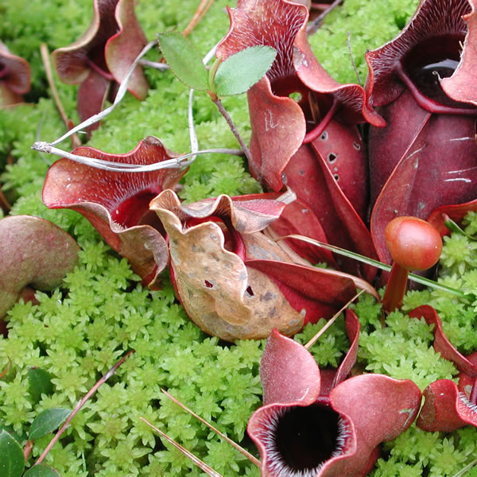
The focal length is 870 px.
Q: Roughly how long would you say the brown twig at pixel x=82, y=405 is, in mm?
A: 54 mm
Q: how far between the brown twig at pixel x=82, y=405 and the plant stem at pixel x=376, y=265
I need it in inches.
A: 4.6 in
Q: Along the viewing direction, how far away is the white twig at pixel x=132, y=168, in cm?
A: 31.3 cm
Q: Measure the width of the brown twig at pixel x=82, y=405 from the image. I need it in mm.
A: 2 mm
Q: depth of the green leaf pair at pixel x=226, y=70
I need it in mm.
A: 290 mm
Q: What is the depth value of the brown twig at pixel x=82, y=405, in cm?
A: 30.9 cm
